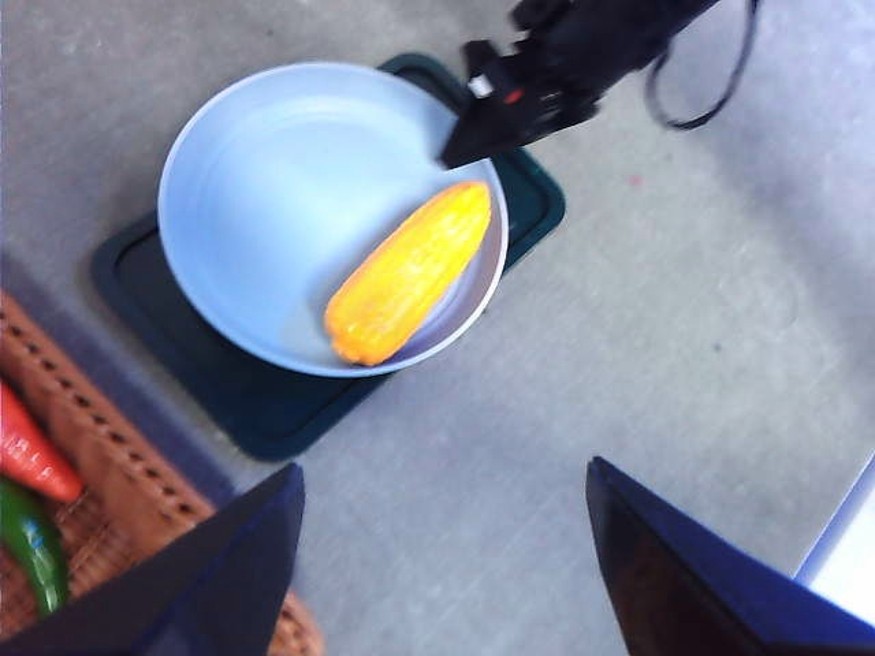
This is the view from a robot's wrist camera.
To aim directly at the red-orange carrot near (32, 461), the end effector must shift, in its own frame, down.
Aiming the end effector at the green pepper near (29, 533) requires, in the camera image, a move down.
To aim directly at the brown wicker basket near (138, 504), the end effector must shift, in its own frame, down.
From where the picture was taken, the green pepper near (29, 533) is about 28 centimetres away.
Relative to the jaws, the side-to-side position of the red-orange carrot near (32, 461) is 20 centimetres left.
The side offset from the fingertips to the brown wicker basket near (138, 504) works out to 14 centimetres left.
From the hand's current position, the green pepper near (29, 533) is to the left.
